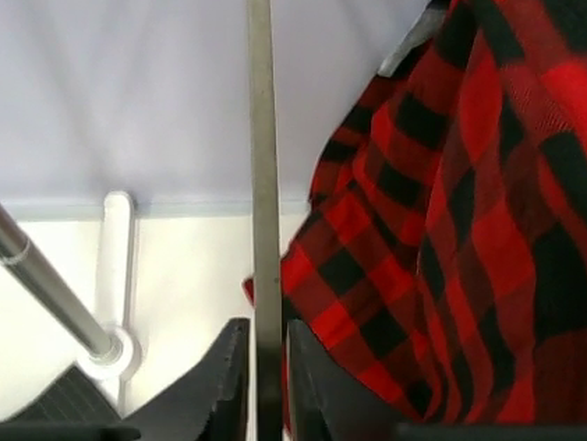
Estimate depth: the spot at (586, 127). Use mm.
Its depth is about 138 millimetres.

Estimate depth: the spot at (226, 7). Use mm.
Its depth is about 422 millimetres.

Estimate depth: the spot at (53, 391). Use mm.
Its depth is about 500 millimetres.

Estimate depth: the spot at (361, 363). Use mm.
Its depth is about 531 millimetres.

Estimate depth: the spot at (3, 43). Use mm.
Its depth is about 438 millimetres.

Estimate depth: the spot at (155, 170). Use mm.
Its depth is about 596 millimetres.

